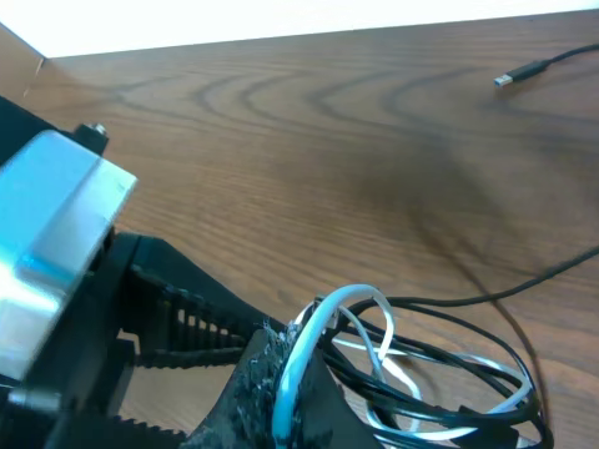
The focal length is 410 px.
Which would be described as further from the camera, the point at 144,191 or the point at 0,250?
the point at 144,191

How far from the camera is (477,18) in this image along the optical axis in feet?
1.456

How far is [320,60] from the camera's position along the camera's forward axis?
1.685 feet

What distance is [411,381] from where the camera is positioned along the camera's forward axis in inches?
13.45

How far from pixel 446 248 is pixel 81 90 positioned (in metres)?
0.710

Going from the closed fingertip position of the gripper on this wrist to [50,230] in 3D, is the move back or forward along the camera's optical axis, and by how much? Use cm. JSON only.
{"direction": "back", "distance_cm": 2.0}

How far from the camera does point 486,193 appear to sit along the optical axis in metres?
0.374

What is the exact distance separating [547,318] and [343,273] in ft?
0.549

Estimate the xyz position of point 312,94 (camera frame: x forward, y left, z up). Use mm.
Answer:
(499, -15, 160)

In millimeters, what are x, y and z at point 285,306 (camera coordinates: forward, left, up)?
(413, 15, -83)

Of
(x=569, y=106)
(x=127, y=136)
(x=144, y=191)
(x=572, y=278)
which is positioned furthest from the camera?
(x=127, y=136)

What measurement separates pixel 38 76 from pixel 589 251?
1.004 meters

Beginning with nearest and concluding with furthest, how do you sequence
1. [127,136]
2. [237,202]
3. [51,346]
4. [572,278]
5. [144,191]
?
[51,346] < [572,278] < [237,202] < [144,191] < [127,136]

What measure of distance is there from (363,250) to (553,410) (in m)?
0.189

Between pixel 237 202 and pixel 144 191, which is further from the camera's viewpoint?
pixel 144 191

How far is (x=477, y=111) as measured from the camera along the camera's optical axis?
16.00 inches

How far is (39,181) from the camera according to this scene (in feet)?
0.258

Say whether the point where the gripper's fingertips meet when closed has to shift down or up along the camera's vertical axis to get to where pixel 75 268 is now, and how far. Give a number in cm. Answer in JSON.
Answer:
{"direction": "up", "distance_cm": 2.6}

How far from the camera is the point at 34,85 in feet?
2.713

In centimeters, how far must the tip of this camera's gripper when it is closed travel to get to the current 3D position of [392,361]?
28.6

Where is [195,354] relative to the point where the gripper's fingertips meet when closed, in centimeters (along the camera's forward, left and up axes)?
(7.3, 3.7, -2.0)

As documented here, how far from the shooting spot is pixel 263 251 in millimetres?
445

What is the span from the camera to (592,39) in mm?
387

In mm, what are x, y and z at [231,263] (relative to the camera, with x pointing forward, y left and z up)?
(457, 78, -45)

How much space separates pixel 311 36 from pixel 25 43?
0.678 m

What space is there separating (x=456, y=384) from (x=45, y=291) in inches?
12.96
